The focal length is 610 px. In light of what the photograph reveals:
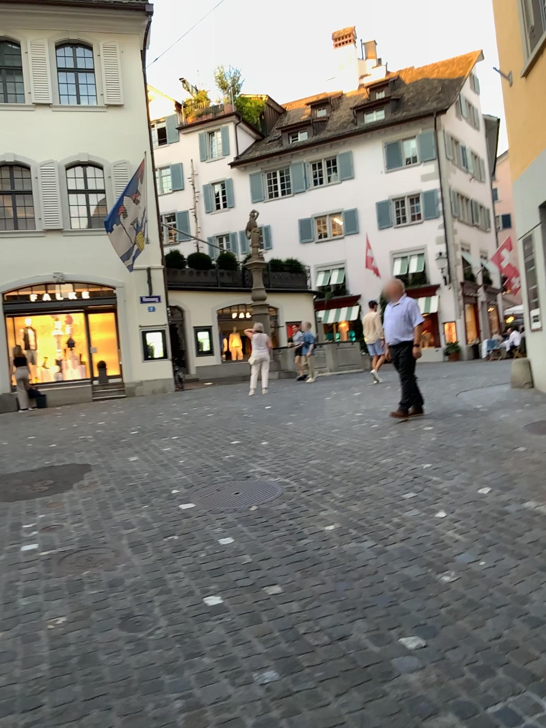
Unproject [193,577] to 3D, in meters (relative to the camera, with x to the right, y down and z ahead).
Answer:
(-0.41, 1.16, 3.19)

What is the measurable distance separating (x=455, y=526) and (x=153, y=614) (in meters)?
1.88

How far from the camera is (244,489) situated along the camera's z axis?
4.79m

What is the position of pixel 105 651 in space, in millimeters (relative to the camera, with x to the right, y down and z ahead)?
(-694, 1231, 2531)

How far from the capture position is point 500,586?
2916 mm

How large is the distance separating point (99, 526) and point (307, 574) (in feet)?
5.43

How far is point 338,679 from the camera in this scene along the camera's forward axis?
2285 millimetres

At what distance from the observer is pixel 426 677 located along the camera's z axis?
2.27m

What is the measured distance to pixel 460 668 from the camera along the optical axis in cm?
231

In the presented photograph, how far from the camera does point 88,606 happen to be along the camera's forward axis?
2.94m

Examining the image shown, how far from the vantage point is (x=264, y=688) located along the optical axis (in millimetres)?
2254

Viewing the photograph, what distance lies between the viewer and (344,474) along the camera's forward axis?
496 centimetres

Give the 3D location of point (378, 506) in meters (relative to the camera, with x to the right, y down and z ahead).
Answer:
(0.73, 1.02, 4.14)

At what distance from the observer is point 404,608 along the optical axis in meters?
2.76
